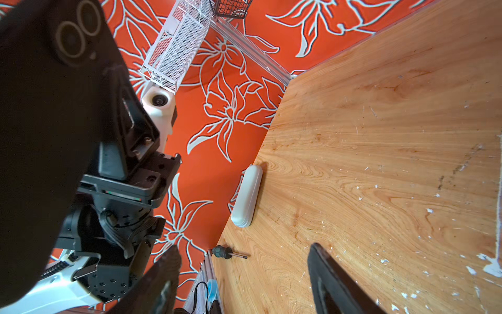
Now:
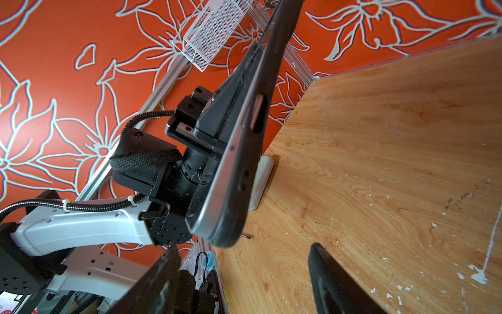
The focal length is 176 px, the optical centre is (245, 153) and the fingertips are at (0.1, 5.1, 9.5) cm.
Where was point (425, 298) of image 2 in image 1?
[435, 306]
